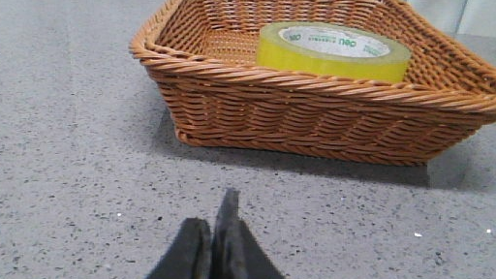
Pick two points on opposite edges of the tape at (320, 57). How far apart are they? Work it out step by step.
True size ~ 10.4 cm
Edge pixels: (260, 41), (409, 59)
Apparent size = sqrt((409 - 260)**2 + (59 - 41)**2) = 150 px
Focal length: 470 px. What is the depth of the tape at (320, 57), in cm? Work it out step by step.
Distance from the camera = focal length * true size / apparent size = 470 * 10.4 / 150 = 32.6 cm
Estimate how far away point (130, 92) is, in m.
0.395
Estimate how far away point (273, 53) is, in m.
0.332
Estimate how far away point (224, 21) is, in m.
0.564
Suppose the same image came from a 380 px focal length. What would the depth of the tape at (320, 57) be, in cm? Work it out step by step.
Distance from the camera = focal length * true size / apparent size = 380 * 10.4 / 150 = 26.3 cm
